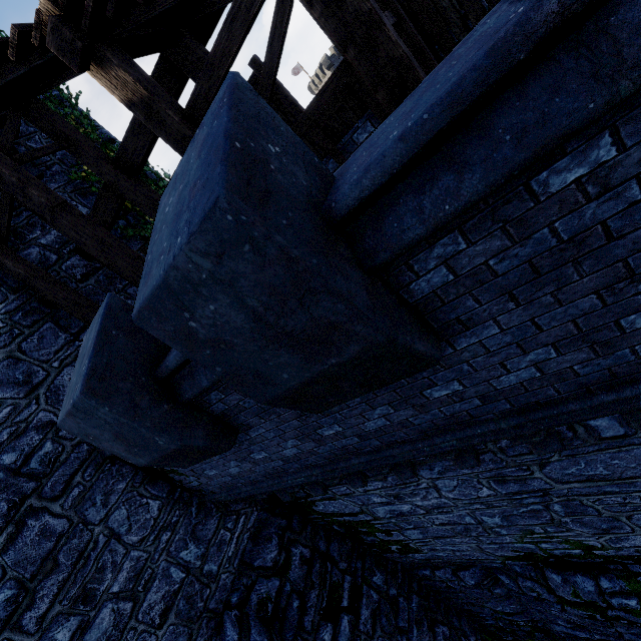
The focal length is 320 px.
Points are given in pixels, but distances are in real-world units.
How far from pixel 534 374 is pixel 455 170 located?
1.79m

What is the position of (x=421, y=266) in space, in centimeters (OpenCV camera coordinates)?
(66, -35, 211)

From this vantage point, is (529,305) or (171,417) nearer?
(529,305)

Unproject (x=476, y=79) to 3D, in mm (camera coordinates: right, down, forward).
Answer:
(704, -1089, 1449)

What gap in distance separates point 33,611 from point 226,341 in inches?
243

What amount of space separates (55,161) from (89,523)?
7929 millimetres

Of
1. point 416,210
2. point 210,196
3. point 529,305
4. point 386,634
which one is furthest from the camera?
point 386,634

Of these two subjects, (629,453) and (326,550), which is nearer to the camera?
(629,453)

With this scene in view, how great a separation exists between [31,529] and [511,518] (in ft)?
26.2

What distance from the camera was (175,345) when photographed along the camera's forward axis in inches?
92.7

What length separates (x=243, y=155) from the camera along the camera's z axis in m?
1.73

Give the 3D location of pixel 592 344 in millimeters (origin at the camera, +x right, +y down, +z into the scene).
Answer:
(1911, 165, 2252)

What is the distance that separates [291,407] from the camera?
9.28 feet

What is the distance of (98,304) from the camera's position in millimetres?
6445

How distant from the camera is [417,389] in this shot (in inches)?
117

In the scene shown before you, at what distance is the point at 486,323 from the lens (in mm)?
2311

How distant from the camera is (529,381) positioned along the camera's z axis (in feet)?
8.57

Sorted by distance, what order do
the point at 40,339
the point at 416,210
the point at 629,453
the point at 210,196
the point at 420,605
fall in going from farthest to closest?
the point at 420,605, the point at 40,339, the point at 629,453, the point at 416,210, the point at 210,196

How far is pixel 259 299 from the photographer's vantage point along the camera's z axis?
1.88 meters

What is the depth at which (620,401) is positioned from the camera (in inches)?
107

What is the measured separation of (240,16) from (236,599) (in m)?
9.10

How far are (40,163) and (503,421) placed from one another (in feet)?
33.9

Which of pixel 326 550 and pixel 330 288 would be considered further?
pixel 326 550
